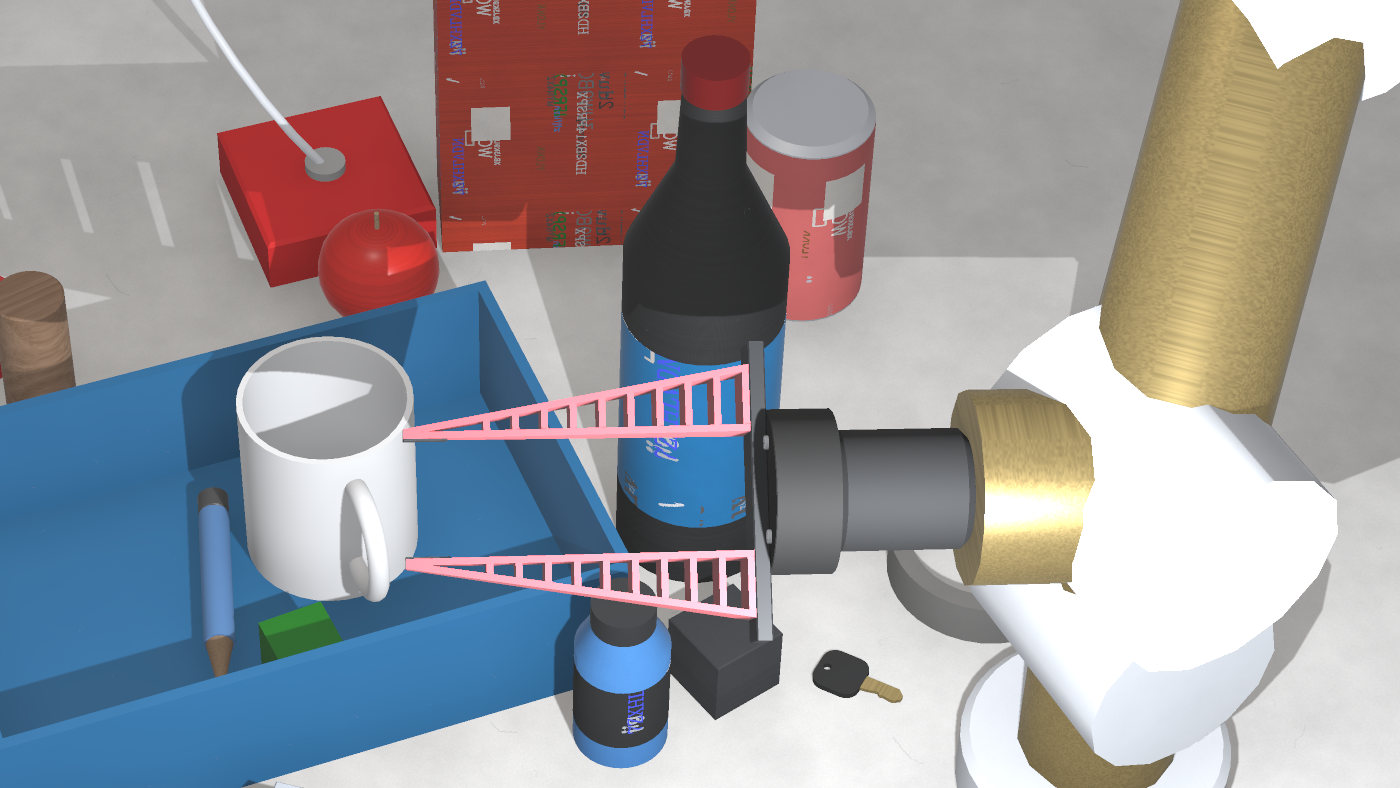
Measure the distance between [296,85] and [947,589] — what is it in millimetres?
505

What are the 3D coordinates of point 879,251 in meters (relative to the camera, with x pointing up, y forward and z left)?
(0.075, 1.952, -0.095)

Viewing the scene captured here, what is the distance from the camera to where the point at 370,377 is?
1765mm

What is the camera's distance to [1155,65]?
2.06 metres

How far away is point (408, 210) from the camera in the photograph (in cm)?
191.6

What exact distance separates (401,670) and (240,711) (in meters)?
0.08

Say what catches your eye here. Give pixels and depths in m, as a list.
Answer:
- marker [216, 578]: 1.756 m
- bottle [698, 316]: 1.658 m

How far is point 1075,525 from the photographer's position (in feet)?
4.35

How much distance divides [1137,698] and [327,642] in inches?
15.04

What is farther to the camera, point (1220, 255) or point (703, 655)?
point (703, 655)

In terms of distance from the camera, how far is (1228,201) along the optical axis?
52.35 inches

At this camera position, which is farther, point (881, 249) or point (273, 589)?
point (881, 249)

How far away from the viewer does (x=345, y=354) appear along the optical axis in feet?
5.77

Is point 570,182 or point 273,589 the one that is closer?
point 273,589

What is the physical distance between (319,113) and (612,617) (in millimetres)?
432

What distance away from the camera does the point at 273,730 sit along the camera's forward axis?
167.4cm

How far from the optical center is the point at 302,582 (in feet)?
5.78

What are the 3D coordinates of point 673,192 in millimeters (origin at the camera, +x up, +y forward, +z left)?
(89, 1642, 12)
